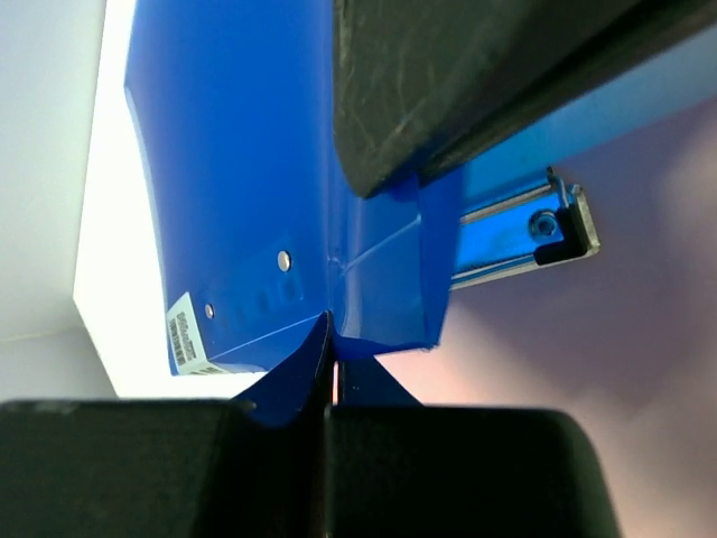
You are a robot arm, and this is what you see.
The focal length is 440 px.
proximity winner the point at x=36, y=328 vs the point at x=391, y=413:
the point at x=391, y=413
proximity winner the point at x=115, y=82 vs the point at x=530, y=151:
the point at x=530, y=151
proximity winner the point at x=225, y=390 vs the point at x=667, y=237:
the point at x=667, y=237
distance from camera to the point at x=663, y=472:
0.13 m
